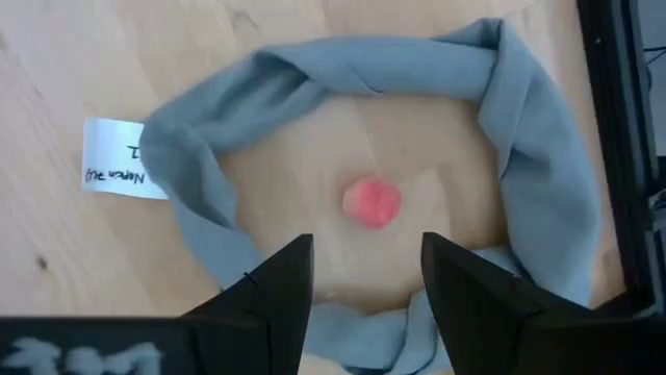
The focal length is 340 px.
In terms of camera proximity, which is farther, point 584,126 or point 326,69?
point 584,126

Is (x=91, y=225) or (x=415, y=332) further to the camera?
(x=415, y=332)

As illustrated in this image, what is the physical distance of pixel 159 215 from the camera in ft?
0.57

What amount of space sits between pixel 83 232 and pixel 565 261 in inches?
9.90

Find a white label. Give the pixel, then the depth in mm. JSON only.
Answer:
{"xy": [116, 157], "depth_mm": 162}

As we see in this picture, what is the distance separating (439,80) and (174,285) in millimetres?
177

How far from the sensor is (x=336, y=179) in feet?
0.63

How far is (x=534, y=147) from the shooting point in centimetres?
18.1

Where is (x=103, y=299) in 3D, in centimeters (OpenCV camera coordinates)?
(-12.0, 5.7, 17.4)

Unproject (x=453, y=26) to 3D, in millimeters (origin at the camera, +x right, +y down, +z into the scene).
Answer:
(70, -95, 195)

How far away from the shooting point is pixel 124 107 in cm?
16.3

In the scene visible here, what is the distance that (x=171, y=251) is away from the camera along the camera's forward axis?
17.8 centimetres

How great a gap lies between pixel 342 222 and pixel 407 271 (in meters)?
0.06

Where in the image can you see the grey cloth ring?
[520,166]

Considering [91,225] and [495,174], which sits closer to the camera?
[91,225]

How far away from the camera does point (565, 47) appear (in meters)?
0.21

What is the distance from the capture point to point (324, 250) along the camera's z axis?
0.648 ft

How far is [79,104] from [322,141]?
0.12m

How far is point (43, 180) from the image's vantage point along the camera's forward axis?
159mm
